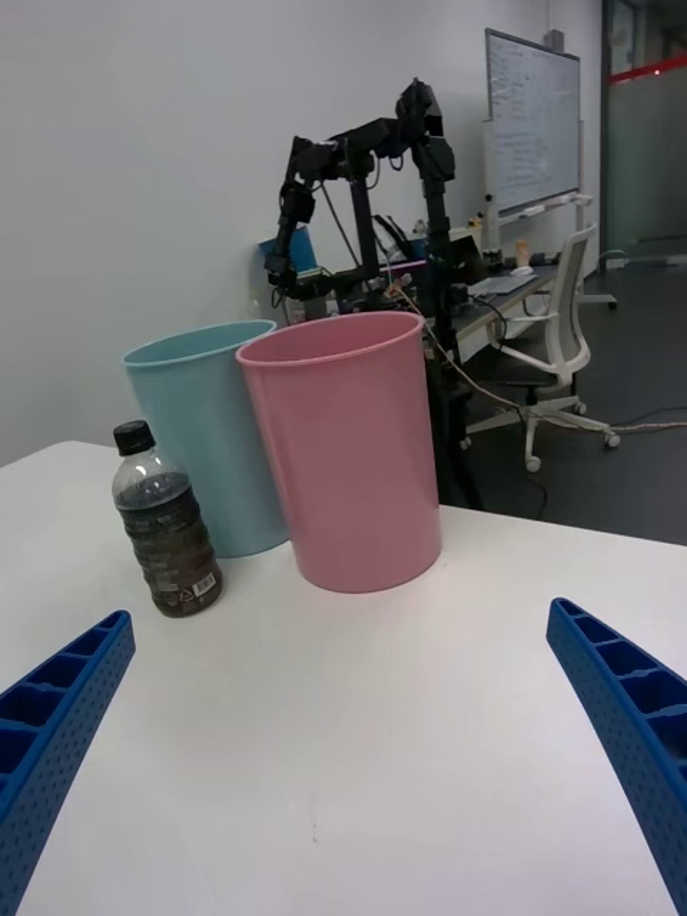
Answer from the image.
Query: Does the bottle at pixel [165, 523] fit in 2.1 in of space side to side? (yes/no)
Result: no
Query: Looking at this photo, what's the depth of the bottle at pixel [165, 523]? I need it in inches.
Result: roughly 19.2 in
